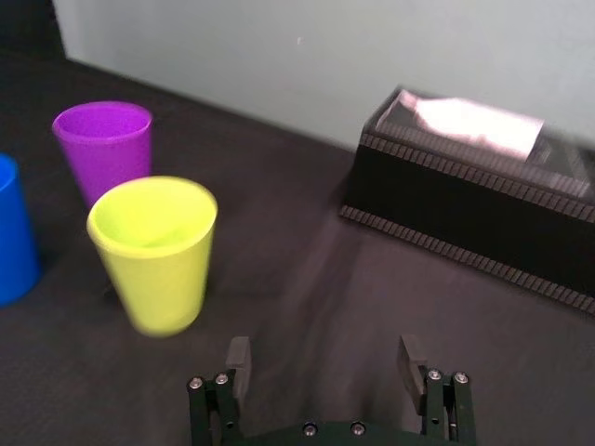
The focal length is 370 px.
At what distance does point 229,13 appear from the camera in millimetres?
701

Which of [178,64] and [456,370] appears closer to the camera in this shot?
[456,370]

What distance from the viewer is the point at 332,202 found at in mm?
372

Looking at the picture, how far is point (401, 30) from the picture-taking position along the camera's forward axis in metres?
0.597

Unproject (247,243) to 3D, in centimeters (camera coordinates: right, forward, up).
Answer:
(-4.5, 30.9, -1.3)

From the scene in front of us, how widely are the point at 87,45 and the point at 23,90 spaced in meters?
0.529

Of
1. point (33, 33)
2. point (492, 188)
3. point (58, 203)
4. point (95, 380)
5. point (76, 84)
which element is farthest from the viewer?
point (33, 33)

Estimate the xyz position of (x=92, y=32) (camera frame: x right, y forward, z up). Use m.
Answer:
(-0.496, 0.861, 0.466)

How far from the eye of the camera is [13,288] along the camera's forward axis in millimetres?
228

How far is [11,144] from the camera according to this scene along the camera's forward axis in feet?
1.210

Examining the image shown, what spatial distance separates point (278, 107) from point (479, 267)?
57.0 cm

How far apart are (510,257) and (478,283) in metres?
0.034

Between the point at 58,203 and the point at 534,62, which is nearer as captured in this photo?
the point at 58,203

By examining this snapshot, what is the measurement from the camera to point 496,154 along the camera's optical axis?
0.291m

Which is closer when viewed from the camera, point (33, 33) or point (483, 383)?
point (483, 383)

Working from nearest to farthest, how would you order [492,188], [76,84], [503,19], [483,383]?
[483,383] < [492,188] < [76,84] < [503,19]

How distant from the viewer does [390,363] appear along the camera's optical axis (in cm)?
24.1

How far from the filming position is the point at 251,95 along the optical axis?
77.7 centimetres

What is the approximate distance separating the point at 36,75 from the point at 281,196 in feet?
1.351

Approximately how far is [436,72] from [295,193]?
40.2 cm

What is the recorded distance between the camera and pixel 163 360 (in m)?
0.219

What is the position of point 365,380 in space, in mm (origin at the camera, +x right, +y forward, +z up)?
(41, 229, -96)

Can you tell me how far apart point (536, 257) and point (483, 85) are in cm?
40.8
